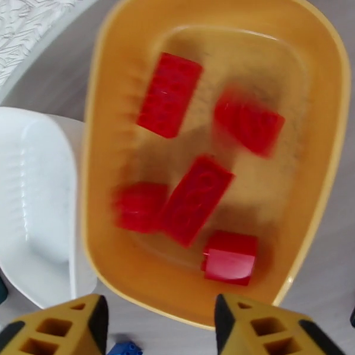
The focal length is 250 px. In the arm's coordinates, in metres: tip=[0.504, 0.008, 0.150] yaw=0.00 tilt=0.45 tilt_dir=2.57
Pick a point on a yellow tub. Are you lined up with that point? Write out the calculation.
Yellow tub: at (89, 178)
Where the gripper would land: (227, 206)
Gap right in the image ≈ -0.091 m
Gap up in the image ≈ 0.032 m
Image right, in the arm's axes = (cos(yaw), sin(yaw)) = (cos(0.00), sin(0.00)) = (1.000, 0.000)
Image up, in the arm's axes = (-sin(yaw), cos(yaw)) = (0.000, 1.000)
Move = gap right · image right + gap up · image up = -0.091 · (1.000, 0.000) + 0.032 · (0.000, 1.000) = (-0.091, 0.032) m
Target = tip + move = (0.504, 0.008) + (-0.091, 0.032) = (0.413, 0.040) m
Length of the move = √((-0.091)² + 0.032²) = 0.096 m
Lined up (within 0.02 m)? 0.096 ≥ 0.02, so no
